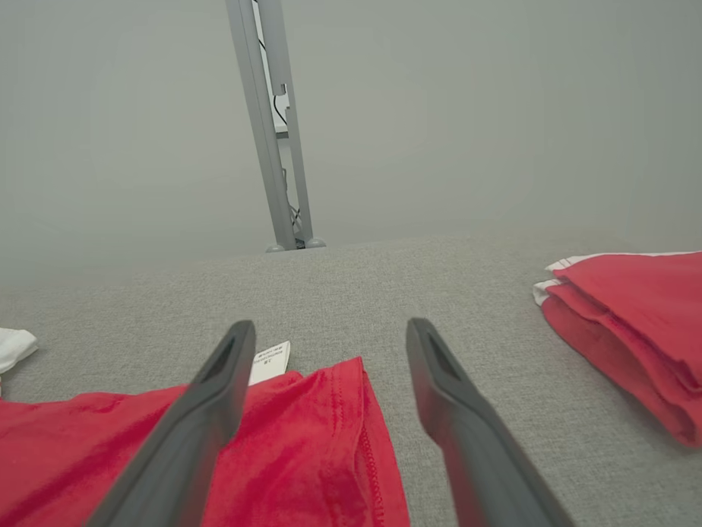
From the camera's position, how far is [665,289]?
24.4 centimetres

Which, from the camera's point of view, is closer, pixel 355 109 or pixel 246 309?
pixel 246 309

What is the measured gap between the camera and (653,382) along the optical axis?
0.184 m

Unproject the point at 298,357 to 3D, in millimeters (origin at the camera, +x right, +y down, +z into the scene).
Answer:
(-35, 62, 240)

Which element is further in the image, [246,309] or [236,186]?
[236,186]

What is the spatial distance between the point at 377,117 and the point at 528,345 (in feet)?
1.546

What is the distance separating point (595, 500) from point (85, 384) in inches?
11.45

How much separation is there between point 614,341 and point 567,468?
0.082 metres

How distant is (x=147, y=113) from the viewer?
0.577m

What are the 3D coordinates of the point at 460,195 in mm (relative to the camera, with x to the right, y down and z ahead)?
(190, -117, 684)

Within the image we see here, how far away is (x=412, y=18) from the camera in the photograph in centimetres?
55.5

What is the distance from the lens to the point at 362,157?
25.30 inches

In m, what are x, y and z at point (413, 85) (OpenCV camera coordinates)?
(0.093, -0.266, 0.595)

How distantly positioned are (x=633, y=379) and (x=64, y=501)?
0.950 feet

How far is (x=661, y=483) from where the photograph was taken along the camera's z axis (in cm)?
16.5

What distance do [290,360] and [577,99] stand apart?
2.065 ft

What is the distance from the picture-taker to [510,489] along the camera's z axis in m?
0.059

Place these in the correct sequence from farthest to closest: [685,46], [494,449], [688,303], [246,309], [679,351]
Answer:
1. [685,46]
2. [246,309]
3. [688,303]
4. [679,351]
5. [494,449]

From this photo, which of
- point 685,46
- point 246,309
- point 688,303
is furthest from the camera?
point 685,46

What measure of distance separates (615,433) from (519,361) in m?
0.059

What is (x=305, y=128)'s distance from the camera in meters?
0.616

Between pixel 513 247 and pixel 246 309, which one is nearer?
pixel 246 309

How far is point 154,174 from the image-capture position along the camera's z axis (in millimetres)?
617
